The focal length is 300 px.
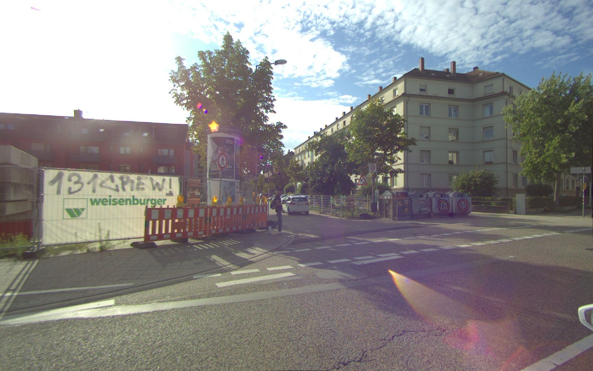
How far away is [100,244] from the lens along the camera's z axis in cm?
799

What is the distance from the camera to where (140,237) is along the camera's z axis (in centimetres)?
969

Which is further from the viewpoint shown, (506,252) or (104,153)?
(104,153)

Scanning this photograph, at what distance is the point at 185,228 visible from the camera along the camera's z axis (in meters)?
11.1

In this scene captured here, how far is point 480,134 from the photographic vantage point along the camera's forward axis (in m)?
40.9

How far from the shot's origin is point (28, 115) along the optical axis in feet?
159

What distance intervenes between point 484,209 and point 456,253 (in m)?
19.3

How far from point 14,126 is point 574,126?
66226mm

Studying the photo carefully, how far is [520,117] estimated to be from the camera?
25.9 metres

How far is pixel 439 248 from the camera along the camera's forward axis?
25.4 ft

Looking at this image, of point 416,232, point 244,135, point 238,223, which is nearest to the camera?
point 416,232

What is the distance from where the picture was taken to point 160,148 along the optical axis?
50.8 metres

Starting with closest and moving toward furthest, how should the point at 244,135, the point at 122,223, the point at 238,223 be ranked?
the point at 122,223
the point at 238,223
the point at 244,135

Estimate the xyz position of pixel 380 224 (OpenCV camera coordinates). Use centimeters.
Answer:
(385, 167, 1426)

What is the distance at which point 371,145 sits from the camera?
68.4ft

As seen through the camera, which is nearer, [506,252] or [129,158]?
[506,252]

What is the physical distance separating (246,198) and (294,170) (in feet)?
98.1

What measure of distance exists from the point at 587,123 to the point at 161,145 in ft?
172

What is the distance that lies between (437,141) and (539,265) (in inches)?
1486

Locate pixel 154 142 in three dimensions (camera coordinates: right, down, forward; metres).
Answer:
(-23.78, -7.24, 50.10)

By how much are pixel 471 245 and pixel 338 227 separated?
602cm

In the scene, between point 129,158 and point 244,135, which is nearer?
point 244,135

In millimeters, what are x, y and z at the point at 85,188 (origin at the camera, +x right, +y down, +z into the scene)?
(-5469, 9, 7785)
